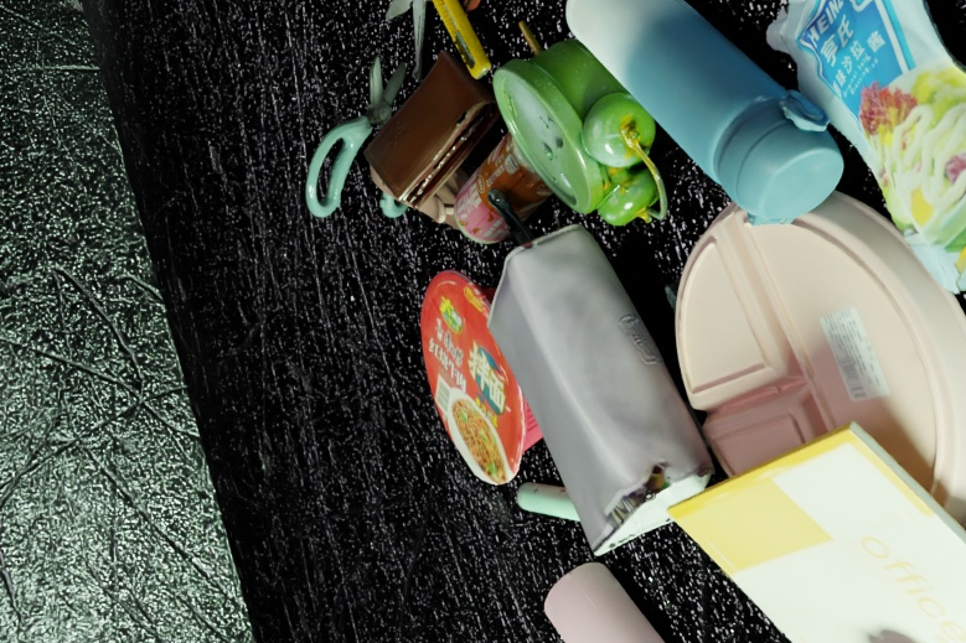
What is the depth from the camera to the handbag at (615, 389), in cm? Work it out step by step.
Opposite edges: (529, 243), (663, 525)
Real span across the line of sight ≈ 22.2 cm
Span in the image = √((663 − 529)² + (525 − 243)²) = 312 px
Focal length ≈ 1140 px
Distance from the camera = focal length × real span ÷ span in the image = 1140 × 22.2 ÷ 312 = 81.1 cm
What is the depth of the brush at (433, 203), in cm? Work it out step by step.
Opposite edges: (369, 167), (463, 185)
Real span across the line of sight ≈ 8.7 cm
Span in the image = √((463 − 369)² + (185 − 167)²) = 96 px
Distance from the camera = focal length × real span ÷ span in the image = 1140 × 8.7 ÷ 96 = 103.3 cm
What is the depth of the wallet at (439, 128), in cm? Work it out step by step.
Opposite edges: (471, 76), (381, 191)
Real span across the line of sight ≈ 12.8 cm
Span in the image = √((471 − 381)² + (191 − 76)²) = 146 px
Distance from the camera = focal length × real span ÷ span in the image = 1140 × 12.8 ÷ 146 = 99.9 cm
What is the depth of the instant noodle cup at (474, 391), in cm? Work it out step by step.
Opposite edges: (438, 275), (510, 482)
Real span across the line of sight ≈ 19.5 cm
Span in the image = √((510 − 438)² + (482 − 275)²) = 219 px
Distance from the camera = focal length × real span ÷ span in the image = 1140 × 19.5 ÷ 219 = 101.5 cm
